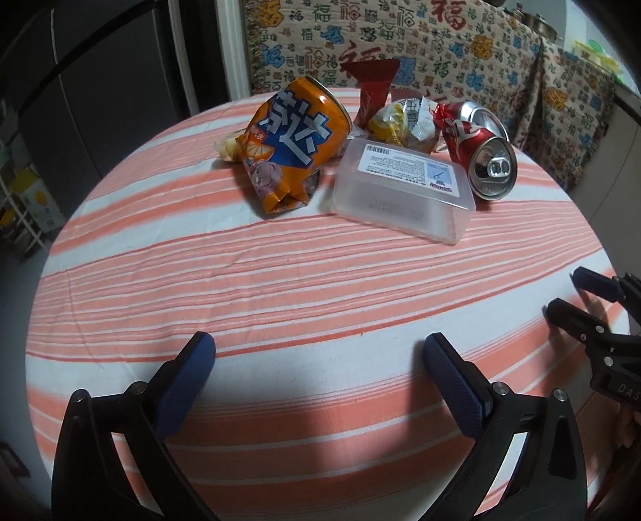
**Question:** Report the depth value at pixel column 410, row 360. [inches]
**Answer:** about 4.1 in

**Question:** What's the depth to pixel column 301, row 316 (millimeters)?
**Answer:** about 116 mm

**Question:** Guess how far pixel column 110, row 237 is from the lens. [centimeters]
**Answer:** about 14.9 cm

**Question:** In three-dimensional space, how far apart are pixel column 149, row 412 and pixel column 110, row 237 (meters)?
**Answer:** about 0.167 m

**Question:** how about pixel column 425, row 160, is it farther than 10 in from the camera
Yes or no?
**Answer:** no

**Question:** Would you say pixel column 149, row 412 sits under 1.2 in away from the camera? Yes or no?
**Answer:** no

